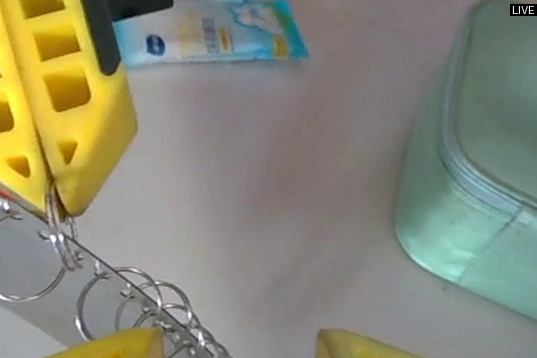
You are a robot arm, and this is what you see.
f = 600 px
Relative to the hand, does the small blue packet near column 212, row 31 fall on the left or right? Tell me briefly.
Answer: Easy: left.
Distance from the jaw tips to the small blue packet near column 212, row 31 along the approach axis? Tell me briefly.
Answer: Something like 0.426 meters.
